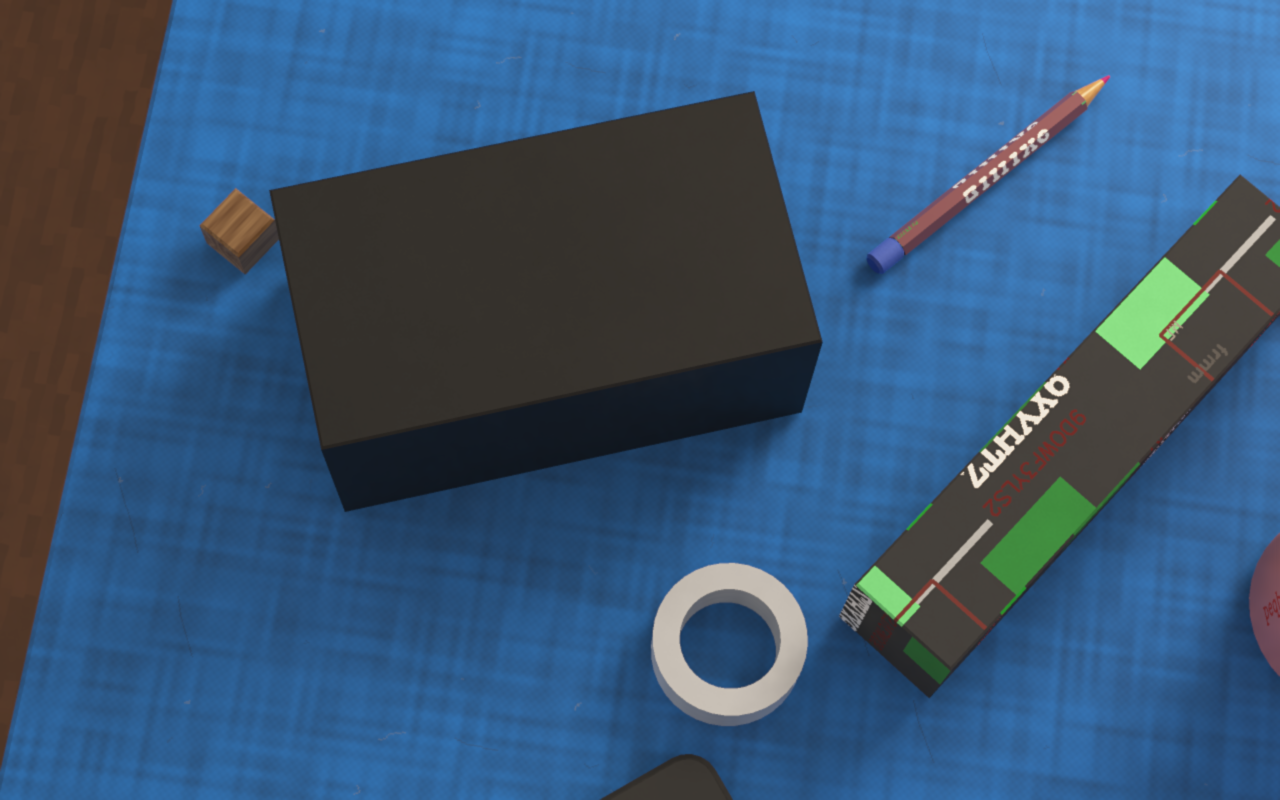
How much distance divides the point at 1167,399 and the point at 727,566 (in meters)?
0.148

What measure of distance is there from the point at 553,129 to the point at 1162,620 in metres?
0.264

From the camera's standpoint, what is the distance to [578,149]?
720 millimetres

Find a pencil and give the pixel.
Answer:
(982, 177)

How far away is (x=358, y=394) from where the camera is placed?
694 mm

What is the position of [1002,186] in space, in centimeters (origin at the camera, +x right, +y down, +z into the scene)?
(12.5, -7.4, 79.9)

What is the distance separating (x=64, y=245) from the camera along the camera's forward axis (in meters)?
1.654

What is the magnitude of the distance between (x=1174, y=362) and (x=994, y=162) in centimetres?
10.5

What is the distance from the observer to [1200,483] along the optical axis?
76.8 centimetres

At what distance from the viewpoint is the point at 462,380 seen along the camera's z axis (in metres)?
0.696

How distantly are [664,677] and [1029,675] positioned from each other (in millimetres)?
120

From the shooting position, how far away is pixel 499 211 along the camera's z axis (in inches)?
28.08

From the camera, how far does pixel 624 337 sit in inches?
27.62

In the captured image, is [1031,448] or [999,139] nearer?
[1031,448]

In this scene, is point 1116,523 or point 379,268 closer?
point 379,268

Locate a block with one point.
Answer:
(240, 231)

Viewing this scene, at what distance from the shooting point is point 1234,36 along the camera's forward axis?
0.818 m

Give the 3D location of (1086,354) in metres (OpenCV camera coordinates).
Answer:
(0.141, -0.014, 0.731)
